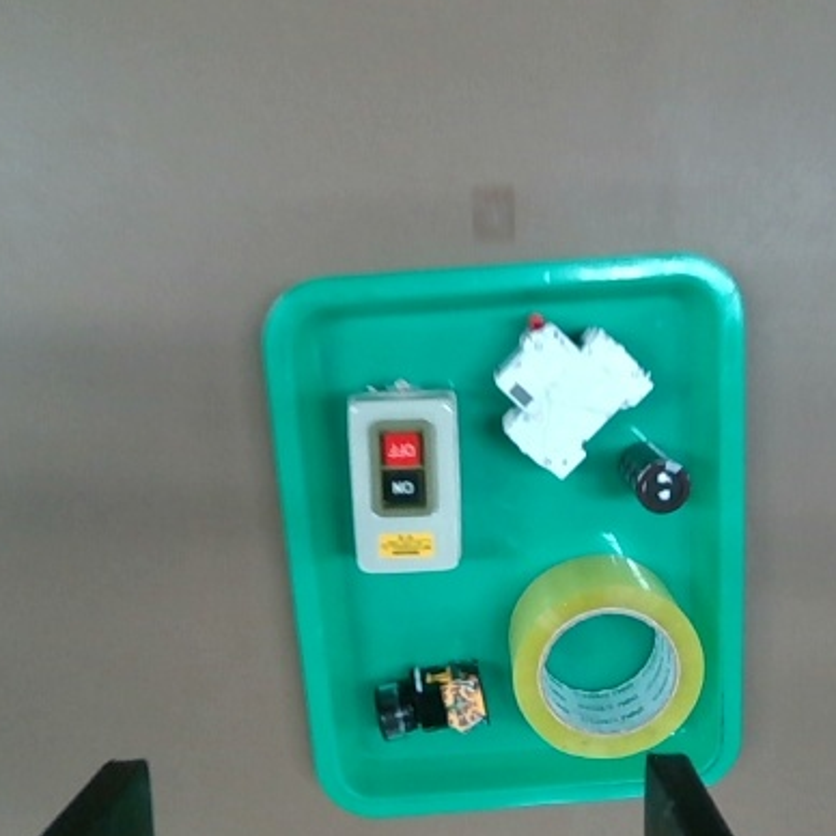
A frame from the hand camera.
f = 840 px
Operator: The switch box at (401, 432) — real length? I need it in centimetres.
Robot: about 10.0 cm
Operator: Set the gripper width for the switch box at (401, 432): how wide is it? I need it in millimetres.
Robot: about 57 mm
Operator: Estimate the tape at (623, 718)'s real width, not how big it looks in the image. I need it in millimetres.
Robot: about 108 mm
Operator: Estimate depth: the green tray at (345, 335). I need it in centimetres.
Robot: about 47.7 cm
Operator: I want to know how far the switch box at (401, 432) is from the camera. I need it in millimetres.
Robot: about 441 mm
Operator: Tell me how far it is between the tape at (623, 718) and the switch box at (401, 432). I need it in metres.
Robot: about 0.222 m
